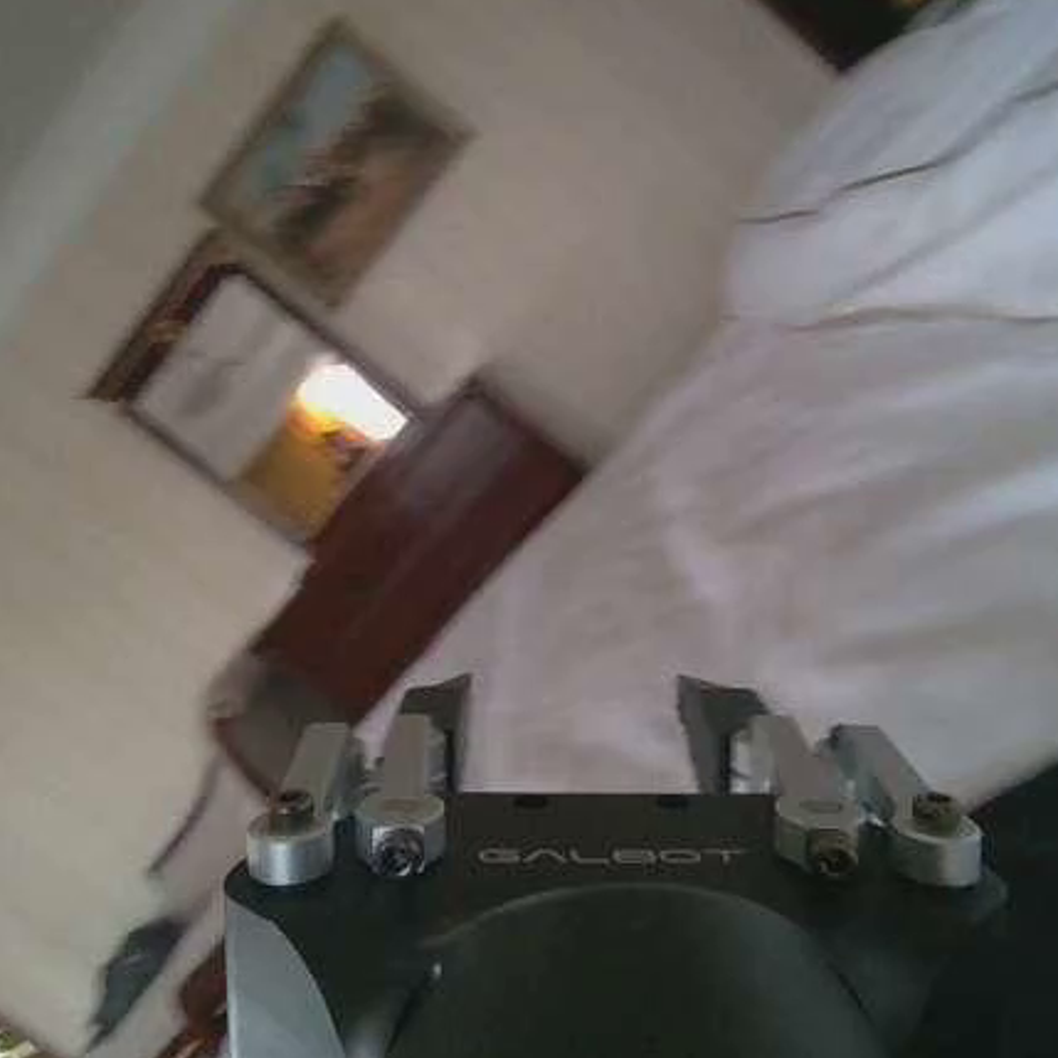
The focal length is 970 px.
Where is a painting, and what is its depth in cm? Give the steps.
Position in the image: (331, 171)
Edges: (264, 253), (403, 76)
Size in the image = sqrt((403 - 264)^2 + (253 - 76)^2) = 225 px
Physical size: about 78.3 cm
Depth = focal length * physical size / size in the image = 970 * 78.3 / 225 = 337.6 cm
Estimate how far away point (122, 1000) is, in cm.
350.7
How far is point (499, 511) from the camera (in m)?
3.116
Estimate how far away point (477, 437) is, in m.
3.078
